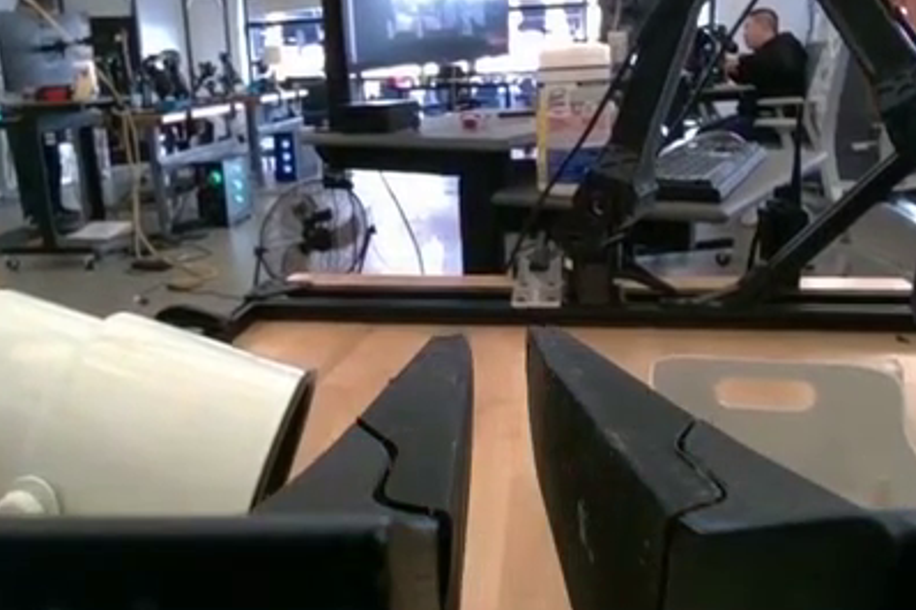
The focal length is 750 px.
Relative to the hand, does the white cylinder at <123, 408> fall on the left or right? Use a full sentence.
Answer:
To bring the tool in line with the white cylinder at <123, 408>, nudge it left.
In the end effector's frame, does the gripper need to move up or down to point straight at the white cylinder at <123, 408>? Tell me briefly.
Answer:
You'd move down.
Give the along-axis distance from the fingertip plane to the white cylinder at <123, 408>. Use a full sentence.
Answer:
Depth-wise, along the approach, the white cylinder at <123, 408> lies in front of the fingers by 16cm.
